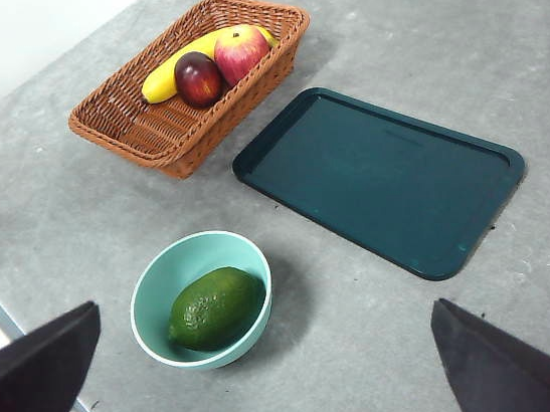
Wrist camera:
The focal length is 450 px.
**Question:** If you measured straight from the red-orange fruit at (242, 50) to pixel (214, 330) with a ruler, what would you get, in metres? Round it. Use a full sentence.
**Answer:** A string stretched from the red-orange fruit at (242, 50) to pixel (214, 330) would measure 0.34 metres.

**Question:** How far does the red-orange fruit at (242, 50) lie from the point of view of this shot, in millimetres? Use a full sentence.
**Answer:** The red-orange fruit at (242, 50) lies at roughly 547 millimetres from the camera.

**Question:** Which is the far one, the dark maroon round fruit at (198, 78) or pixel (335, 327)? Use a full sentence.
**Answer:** In this photo, of the dark maroon round fruit at (198, 78) and pixel (335, 327), the more distant one is the dark maroon round fruit at (198, 78).

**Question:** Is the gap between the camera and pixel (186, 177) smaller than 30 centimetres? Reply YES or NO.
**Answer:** NO

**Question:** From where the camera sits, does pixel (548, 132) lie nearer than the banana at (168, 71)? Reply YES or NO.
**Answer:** YES

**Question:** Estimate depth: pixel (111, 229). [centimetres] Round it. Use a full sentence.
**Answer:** Relative to the camera, pixel (111, 229) sits at a depth of 51 centimetres.

